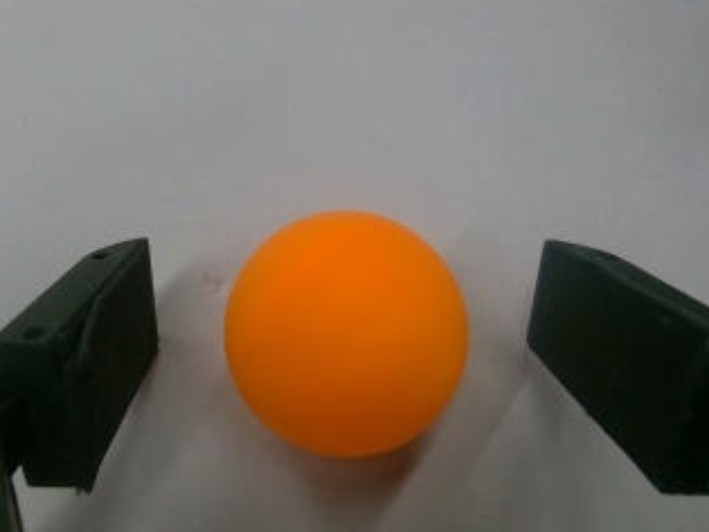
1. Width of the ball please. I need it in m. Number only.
0.037
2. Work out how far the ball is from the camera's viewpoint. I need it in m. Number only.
0.069
